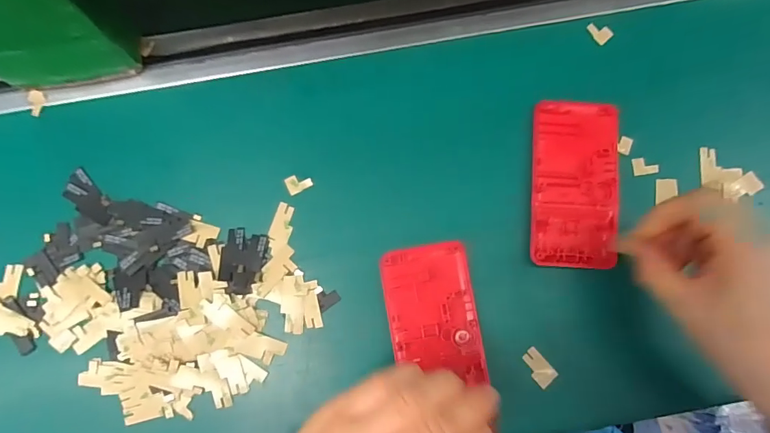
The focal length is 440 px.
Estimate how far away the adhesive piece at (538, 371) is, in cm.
31.8
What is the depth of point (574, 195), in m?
0.31
